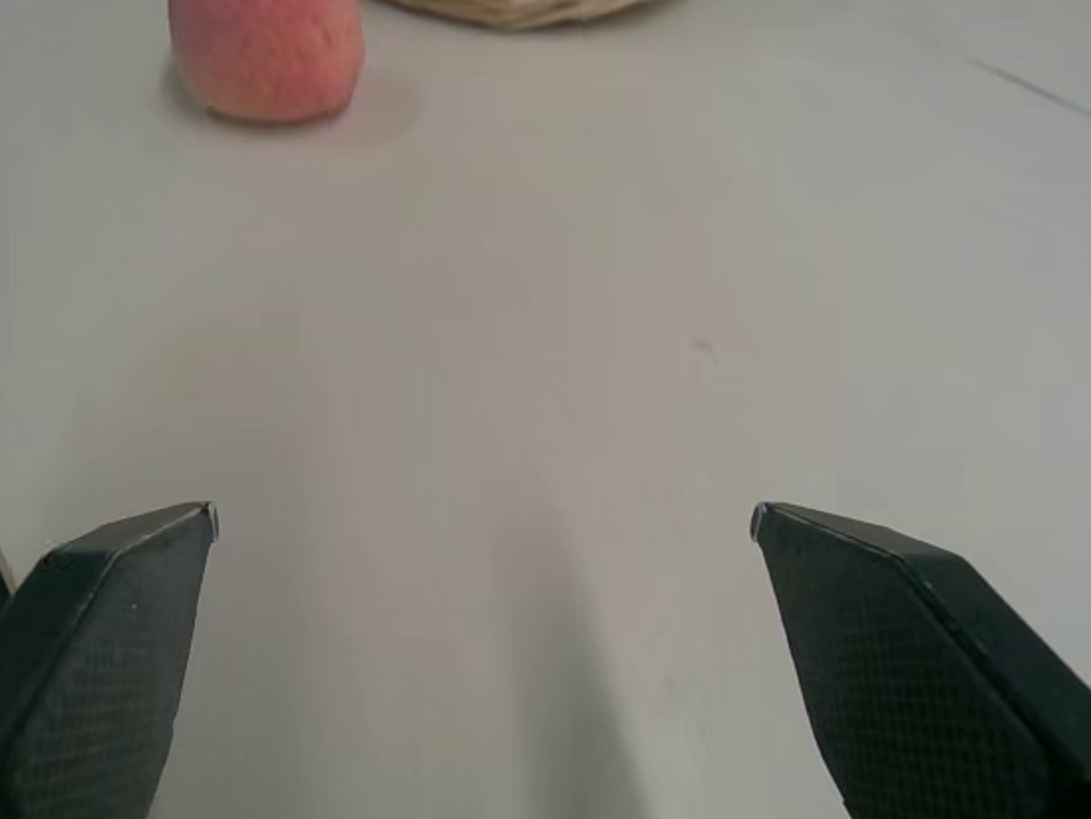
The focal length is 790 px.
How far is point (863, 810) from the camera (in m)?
0.076
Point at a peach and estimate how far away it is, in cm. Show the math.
Pixel: (267, 60)
Edge pixels: (175, 61), (362, 61)
Span in the image = 362 - 175 = 187 px
Physical span: about 5.9 cm
Distance = focal length * physical span / span in the image = 790 * 5.9 / 187 = 24.9 cm
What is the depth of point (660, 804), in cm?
13.7
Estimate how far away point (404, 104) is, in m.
0.282
